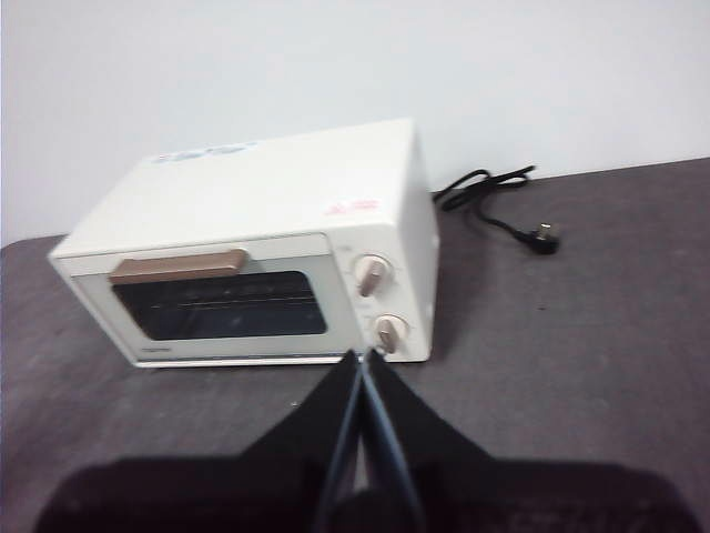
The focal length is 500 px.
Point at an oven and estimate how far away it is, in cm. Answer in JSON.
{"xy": [266, 250], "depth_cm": 45.4}
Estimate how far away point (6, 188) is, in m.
0.951
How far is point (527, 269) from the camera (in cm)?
63.4
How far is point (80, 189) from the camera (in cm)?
93.1
